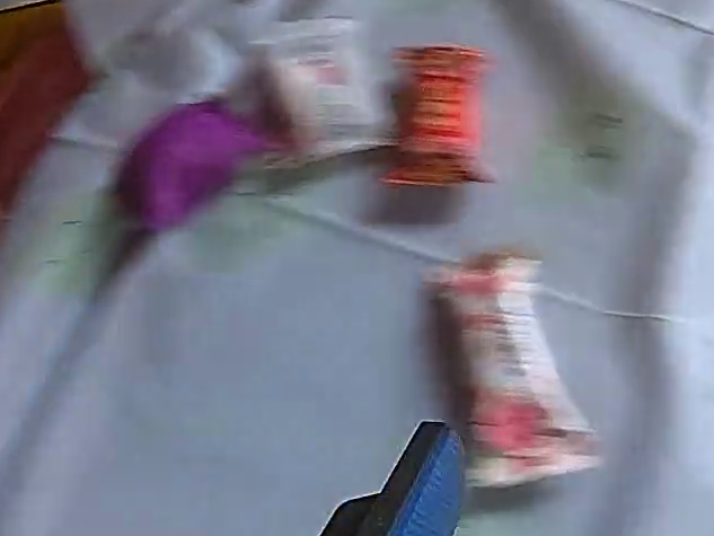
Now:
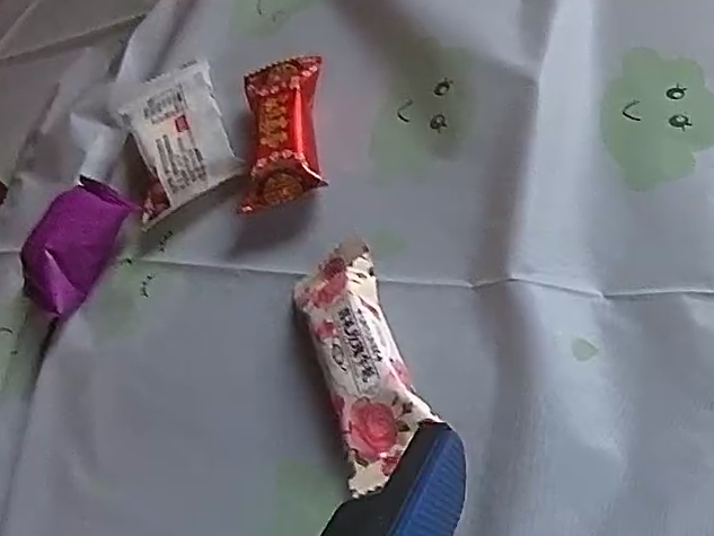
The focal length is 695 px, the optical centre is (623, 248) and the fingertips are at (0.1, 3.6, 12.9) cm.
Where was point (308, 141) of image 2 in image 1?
[474, 134]
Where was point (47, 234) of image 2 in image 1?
[161, 142]
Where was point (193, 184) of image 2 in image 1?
[336, 139]
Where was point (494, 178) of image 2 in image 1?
[648, 221]
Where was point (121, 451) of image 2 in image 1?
[210, 385]
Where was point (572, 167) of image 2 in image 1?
out of view
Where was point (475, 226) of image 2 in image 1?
[625, 260]
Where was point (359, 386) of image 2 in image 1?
[500, 383]
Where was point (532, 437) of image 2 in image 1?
[658, 465]
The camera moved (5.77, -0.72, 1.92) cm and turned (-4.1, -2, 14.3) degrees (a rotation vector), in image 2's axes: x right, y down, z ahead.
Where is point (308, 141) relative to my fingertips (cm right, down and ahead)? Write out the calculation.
Same point in image 1: (474, 134)
Lens distortion: too large to triangulate
Depth ≈ 24.5 cm
Right of the camera ≈ -12.1 cm
Down from the camera ≈ -4.1 cm
From the fingertips = (right, down, depth) - fingertips = (-12.1, -4.1, 24.5) - (0.1, 3.6, 12.9) = (-12.2, -7.7, 11.6) cm
Would closing now pinch that exact spot? no
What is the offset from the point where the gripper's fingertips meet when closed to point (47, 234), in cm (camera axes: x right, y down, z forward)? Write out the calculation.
Same point in image 1: (161, 142)
Lens distortion: too large to triangulate
Depth ≈ 21.0 cm
Right of the camera ≈ -23.3 cm
Down from the camera ≈ -0.6 cm
From the fingertips = (right, down, depth) - fingertips = (-23.3, -0.6, 21.0) - (0.1, 3.6, 12.9) = (-23.4, -4.2, 8.1) cm
Would closing now pinch that exact spot? no
